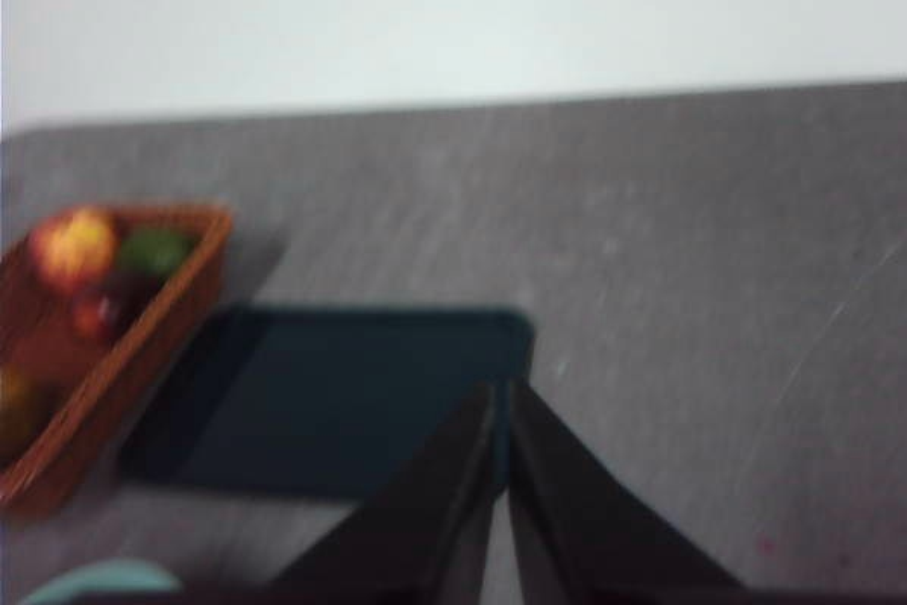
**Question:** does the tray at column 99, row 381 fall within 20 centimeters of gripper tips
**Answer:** No.

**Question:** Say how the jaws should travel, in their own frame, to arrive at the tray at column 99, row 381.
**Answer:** Left by 25.6 centimeters, down by 17.3 centimeters and forward by 27.5 centimeters.

